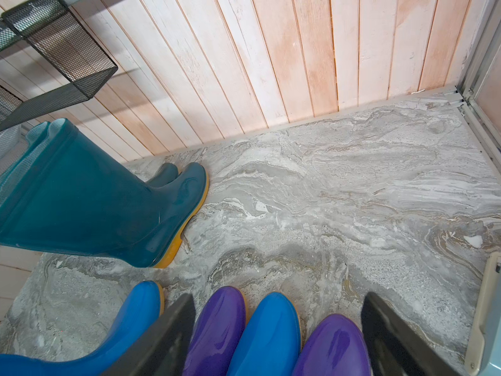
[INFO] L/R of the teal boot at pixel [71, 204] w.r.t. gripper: left
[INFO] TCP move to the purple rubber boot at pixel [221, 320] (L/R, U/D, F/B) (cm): 8.9 to the left; 22.3 down; 13.5 forward
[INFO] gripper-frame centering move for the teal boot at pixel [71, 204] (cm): 29.7 to the left; 6.8 down
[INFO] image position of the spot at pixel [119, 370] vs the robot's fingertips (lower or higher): lower
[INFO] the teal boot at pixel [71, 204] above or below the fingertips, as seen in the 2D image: above
